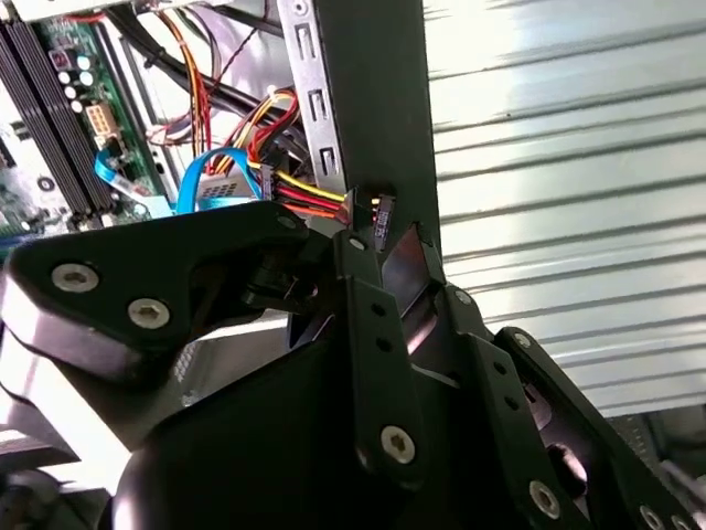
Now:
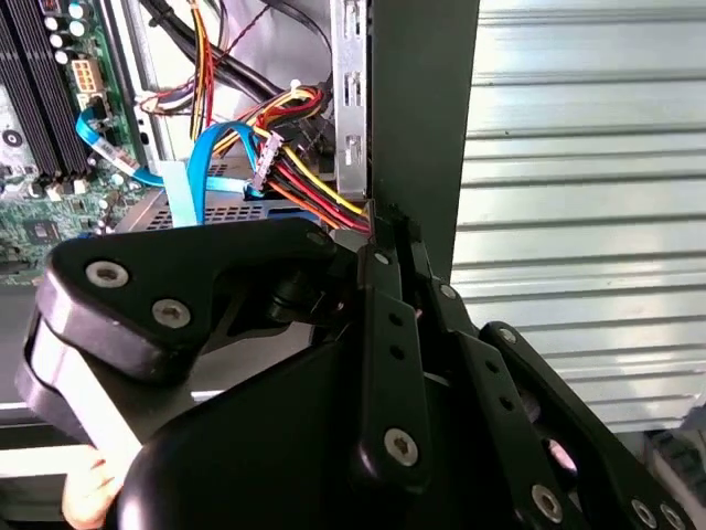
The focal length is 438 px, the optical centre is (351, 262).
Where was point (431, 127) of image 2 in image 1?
[398, 130]
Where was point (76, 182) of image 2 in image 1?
[104, 217]
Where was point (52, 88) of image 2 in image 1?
[73, 135]
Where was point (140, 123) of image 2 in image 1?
[154, 154]
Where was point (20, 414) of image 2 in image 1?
hidden
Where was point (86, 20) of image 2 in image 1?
[94, 69]
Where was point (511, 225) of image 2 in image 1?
[528, 207]
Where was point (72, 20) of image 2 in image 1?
[81, 71]
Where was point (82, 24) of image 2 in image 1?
[90, 74]
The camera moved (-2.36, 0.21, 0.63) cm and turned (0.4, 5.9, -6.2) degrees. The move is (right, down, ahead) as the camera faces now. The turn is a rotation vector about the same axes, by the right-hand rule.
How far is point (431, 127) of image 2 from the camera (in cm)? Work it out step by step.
In image 1: (398, 130)
Lens distortion: small
Corrected for the turn = (398, 130) rotated by (-0.4, -5.9, 6.2) degrees = (366, 138)
Shift in x = 366 - 431 = -65 px
Pixels from centre = 366 - 351 = 15 px
Depth = (focal length · move right - pixels from centre · move ahead) / shift = (438 · (-2.36) - 15 · 0.63) / (-65) = (-1033.68 - 9.45) / (-65) = -1043.13 / (-65) = 16.0 cm
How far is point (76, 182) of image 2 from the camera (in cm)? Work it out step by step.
In image 1: (104, 217)
Lens distortion: small
Corrected for the turn = (104, 217) rotated by (-0.4, -5.9, 6.2) degrees = (48, 187)
Shift in x = 48 - 76 = -28 px
Pixels from centre = 48 - 351 = -303 px
Depth = (focal length · move right - pixels from centre · move ahead) / shift = (438 · (-2.36) - (-303) · 0.63) / (-28) = (-1033.68 - (-190.89)) / (-28) = -842.79 / (-28) = 30.1 cm
